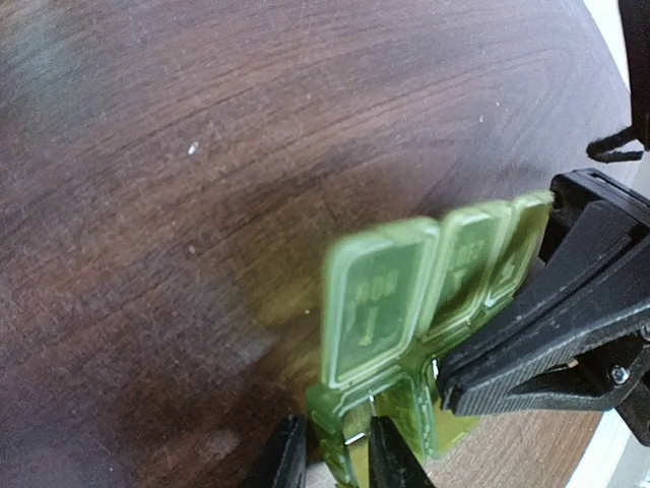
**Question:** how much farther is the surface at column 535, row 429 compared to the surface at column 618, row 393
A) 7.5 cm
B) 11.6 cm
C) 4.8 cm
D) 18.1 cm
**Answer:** A

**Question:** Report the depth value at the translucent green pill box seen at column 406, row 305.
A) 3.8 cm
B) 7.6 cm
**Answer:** B

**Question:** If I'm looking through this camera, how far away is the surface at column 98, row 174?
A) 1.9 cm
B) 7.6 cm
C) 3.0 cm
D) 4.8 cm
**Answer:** B

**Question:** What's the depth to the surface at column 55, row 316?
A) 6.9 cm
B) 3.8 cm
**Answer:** A

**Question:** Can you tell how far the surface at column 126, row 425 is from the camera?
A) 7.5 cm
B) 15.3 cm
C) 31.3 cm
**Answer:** A

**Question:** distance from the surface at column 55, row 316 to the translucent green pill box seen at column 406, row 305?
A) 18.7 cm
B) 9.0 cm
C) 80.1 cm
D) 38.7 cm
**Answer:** B

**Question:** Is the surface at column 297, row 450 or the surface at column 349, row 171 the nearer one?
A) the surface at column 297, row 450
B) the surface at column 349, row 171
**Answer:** A

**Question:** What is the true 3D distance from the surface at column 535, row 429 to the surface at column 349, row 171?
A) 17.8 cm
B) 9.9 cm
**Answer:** A

